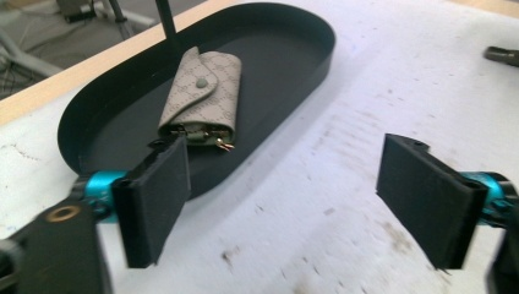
Prompt: Would a robot that picked up the black oval tray seen at (279,39) and carried it to the beige quilted pouch need to move it farther from the camera or closer to the camera?
Response: closer

Prompt: Direction in the image for moving the black oval tray seen at (279,39) to the beige quilted pouch? Answer up or down.
Response: down

Prompt: Getting the black oval tray seen at (279,39) to the beige quilted pouch means moving it which way on screen, right or left?
Response: left

Prompt: With the gripper camera view in mind, would the beige quilted pouch be wider than 0.02 m?
Response: yes

